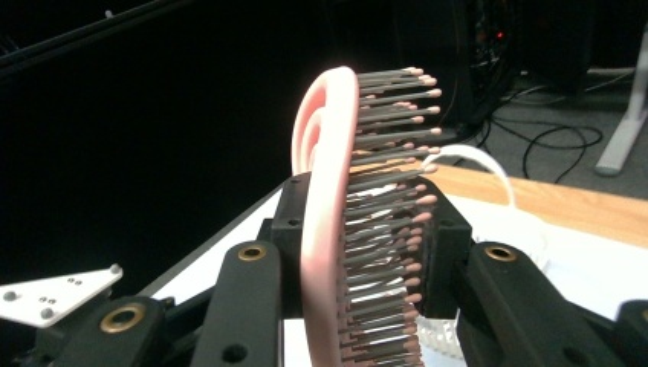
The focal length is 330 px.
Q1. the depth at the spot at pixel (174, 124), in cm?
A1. 105.4

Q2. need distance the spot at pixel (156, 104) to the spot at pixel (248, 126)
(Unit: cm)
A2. 33.1

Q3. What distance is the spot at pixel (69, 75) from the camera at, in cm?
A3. 84.1

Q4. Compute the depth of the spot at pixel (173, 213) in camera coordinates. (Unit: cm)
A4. 111.5

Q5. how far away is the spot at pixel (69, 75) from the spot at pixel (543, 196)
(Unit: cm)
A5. 106.4

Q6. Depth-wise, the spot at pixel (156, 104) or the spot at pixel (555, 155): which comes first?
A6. spot at pixel (156, 104)

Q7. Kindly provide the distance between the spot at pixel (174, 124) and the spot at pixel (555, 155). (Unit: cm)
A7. 148.0

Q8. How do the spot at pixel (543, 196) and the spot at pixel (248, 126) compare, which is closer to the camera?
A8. spot at pixel (543, 196)

